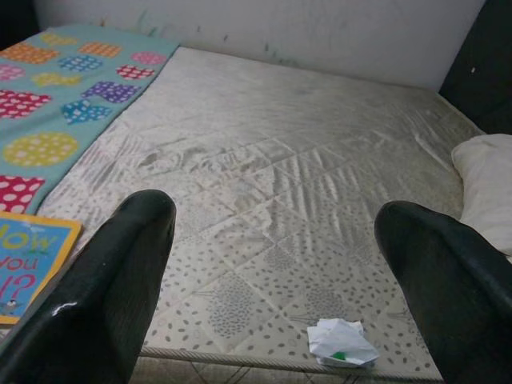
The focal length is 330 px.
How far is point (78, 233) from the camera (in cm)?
54.9
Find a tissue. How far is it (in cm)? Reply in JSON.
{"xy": [343, 342], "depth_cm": 43.4}
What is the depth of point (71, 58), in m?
1.134
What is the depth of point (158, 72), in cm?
118.6
